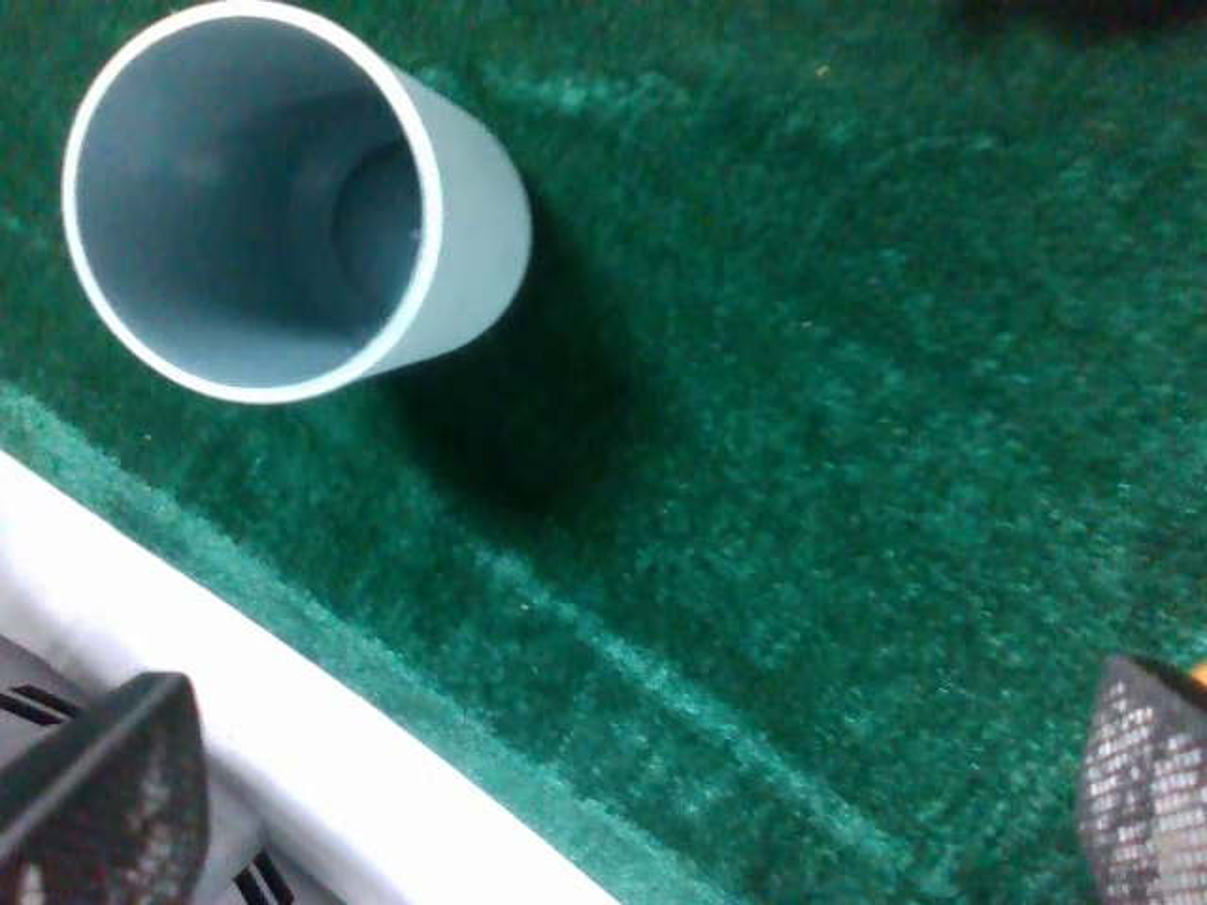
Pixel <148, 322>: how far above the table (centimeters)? ~10 cm
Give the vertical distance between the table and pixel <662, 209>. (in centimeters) ~0 cm
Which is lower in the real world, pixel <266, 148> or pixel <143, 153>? Pixel <266, 148>
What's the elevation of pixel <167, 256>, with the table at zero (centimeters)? ~8 cm
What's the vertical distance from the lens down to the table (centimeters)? ~31 cm
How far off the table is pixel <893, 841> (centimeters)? ~0 cm
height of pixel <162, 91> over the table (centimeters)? ~9 cm
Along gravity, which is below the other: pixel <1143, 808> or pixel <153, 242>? Pixel <153, 242>
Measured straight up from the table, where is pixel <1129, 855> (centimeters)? ~21 cm
